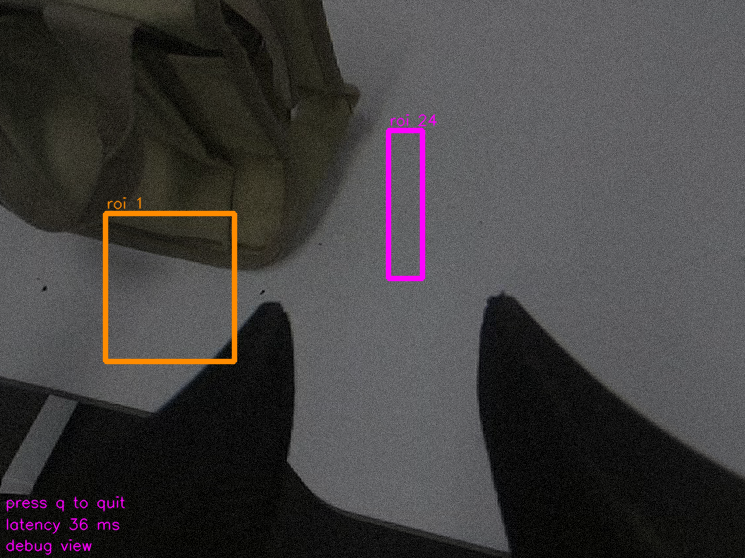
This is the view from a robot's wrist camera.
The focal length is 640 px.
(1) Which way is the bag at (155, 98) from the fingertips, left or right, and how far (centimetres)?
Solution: Left by 10.5 cm
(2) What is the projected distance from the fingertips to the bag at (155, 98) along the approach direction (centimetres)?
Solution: 20.4 cm
